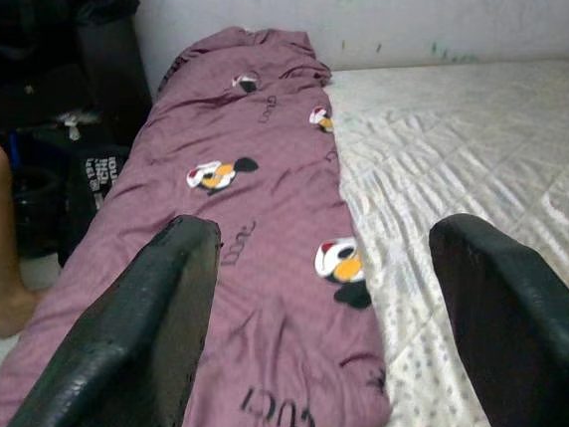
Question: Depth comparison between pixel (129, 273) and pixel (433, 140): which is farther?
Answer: Pixel (433, 140).

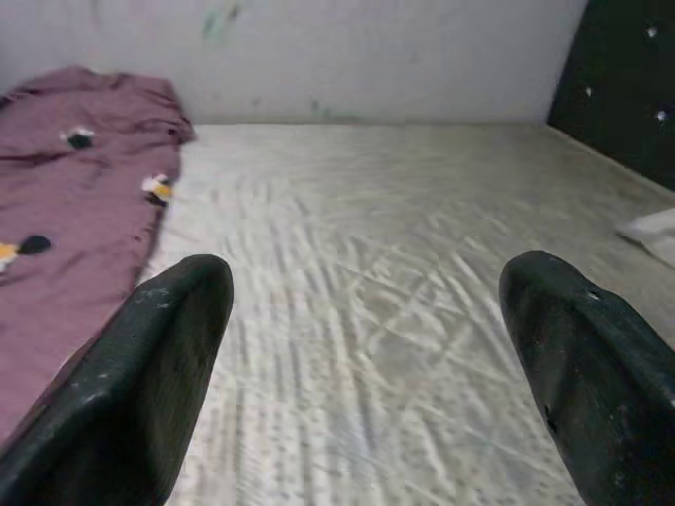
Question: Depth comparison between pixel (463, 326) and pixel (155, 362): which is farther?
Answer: Pixel (463, 326).

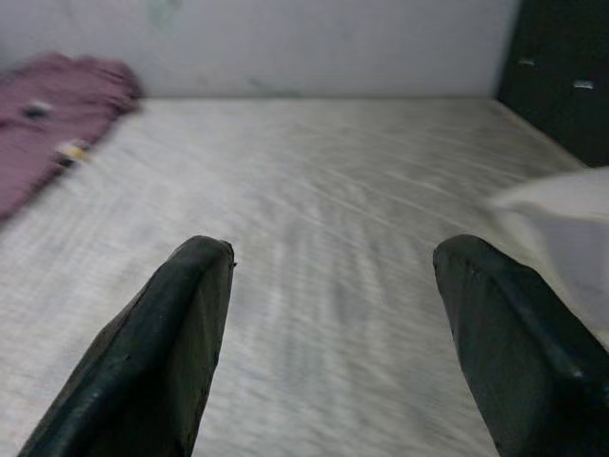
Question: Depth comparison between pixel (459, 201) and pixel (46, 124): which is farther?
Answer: Pixel (46, 124).

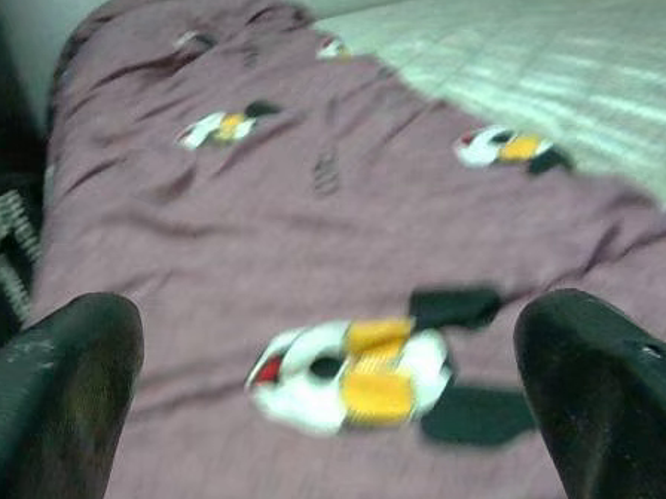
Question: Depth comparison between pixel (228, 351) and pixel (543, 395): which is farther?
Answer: Pixel (228, 351).

